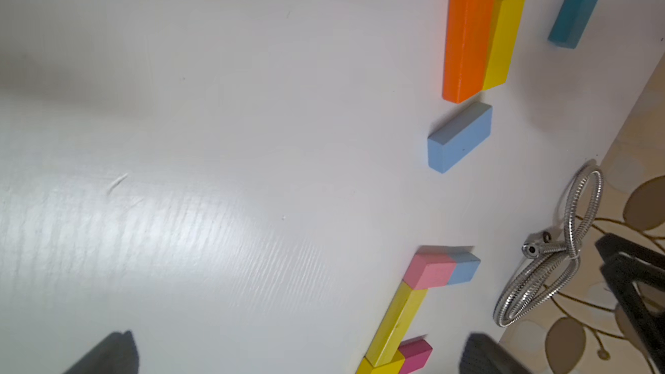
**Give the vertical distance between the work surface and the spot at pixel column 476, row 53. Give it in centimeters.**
~1.5 cm.

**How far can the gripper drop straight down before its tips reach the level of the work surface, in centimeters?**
~9.8 cm.

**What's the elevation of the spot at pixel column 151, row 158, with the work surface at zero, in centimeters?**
~0.0 cm.

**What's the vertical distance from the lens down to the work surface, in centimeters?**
~14.9 cm.

